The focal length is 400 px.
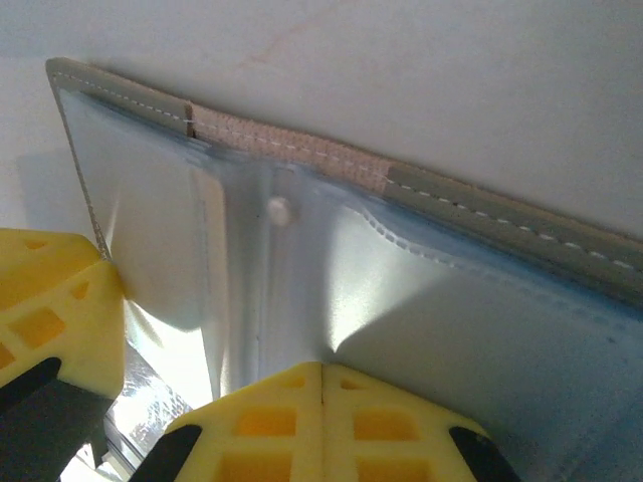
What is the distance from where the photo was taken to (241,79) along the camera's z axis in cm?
7.9

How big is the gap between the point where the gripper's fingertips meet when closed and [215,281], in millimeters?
37

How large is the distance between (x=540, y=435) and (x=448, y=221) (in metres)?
0.040

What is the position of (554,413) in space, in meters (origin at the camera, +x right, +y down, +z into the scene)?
(0.038, 0.028, 0.064)

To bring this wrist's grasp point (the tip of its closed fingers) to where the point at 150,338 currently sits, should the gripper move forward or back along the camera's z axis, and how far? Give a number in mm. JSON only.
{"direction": "forward", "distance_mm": 50}

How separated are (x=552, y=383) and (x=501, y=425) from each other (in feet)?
0.046

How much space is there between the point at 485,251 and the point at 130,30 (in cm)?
9.4

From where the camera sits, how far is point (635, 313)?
0.053 meters

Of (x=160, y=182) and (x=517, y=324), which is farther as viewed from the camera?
(x=160, y=182)

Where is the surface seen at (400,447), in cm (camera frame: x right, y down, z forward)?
(1.2, 3.1, 5.9)

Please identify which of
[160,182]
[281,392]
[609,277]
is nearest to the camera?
[609,277]

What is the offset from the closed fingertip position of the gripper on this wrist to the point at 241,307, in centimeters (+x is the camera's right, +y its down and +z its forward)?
(-2.1, -1.7, 0.6)

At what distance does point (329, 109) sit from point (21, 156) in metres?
0.157

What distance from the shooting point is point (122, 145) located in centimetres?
10.1

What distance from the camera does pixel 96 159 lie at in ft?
0.367

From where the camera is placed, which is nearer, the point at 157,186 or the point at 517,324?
the point at 517,324

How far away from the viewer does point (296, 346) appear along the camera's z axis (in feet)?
0.313

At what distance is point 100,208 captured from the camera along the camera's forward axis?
0.122 meters

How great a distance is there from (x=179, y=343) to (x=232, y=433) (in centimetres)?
7.4

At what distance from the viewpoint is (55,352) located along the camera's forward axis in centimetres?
10.1

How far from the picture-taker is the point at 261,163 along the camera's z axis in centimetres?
8.1

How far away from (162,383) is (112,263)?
0.056 meters

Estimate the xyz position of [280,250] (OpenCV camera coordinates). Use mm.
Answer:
(-8, 2, 87)

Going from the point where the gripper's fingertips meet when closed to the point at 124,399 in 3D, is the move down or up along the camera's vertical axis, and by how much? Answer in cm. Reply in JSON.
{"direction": "down", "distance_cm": 4.7}

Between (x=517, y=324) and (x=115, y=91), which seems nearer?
(x=517, y=324)

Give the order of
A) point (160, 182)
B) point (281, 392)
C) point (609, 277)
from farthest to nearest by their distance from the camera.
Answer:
point (160, 182) > point (281, 392) > point (609, 277)

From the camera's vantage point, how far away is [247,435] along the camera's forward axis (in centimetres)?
7.1
